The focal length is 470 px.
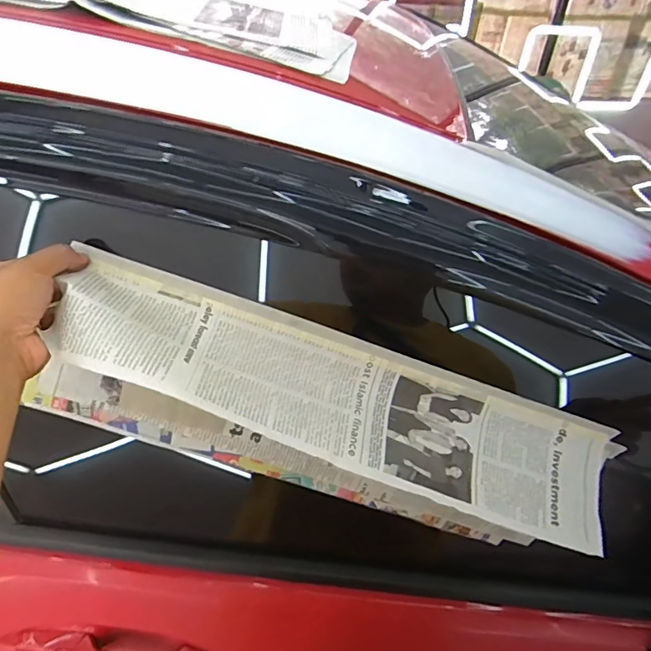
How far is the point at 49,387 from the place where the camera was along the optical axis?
45.7cm

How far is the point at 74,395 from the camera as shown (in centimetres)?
46.2

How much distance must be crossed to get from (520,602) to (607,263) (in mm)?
439

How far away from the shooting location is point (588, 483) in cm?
47.4

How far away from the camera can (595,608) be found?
0.594 meters

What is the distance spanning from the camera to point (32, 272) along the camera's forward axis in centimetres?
35.8

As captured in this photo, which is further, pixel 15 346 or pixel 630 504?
pixel 630 504

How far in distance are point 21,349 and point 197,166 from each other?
21.6cm

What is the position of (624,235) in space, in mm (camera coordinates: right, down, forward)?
(283, -85, 445)

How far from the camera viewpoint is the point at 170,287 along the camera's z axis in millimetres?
436

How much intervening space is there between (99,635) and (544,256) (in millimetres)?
660

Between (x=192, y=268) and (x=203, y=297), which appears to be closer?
(x=203, y=297)

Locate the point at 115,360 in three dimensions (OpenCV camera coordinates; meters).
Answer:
(-0.162, 0.027, 0.364)

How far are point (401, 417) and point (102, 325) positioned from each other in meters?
0.277

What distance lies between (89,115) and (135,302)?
0.552ft

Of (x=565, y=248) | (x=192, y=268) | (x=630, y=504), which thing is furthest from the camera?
(x=192, y=268)

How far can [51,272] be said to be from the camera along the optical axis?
0.376 meters

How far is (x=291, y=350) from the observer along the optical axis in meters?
0.448

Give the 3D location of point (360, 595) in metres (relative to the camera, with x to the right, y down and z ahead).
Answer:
(0.042, 0.325, 0.566)

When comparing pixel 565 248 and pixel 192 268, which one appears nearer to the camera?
pixel 565 248

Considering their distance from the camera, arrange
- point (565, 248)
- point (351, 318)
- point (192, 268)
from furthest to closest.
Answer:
1. point (192, 268)
2. point (351, 318)
3. point (565, 248)

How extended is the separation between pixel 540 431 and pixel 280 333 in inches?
11.08

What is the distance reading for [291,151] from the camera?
0.408 m
